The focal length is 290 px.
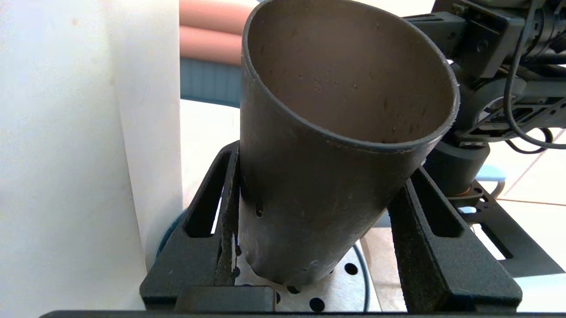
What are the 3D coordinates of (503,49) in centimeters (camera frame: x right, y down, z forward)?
(18.6, -9.5, 24.0)

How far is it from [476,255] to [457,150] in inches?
11.81

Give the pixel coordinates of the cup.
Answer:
(336, 132)

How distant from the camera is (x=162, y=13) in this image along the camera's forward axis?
13.0cm

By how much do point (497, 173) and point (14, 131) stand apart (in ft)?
3.230

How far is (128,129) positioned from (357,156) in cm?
8.9

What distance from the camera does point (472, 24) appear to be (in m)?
0.258

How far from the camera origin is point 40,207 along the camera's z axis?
9.2 cm

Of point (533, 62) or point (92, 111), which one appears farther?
point (533, 62)

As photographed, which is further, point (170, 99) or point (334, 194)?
point (170, 99)

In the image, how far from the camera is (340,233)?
4.87 inches

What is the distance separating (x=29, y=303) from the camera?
106mm

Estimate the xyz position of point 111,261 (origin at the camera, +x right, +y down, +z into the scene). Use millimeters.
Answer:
(-78, 45, 128)

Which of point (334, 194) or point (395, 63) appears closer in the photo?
point (334, 194)

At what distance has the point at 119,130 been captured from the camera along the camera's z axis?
107 millimetres

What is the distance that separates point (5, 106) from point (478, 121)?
0.369 meters

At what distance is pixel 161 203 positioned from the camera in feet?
0.543

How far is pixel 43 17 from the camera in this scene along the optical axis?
0.074m
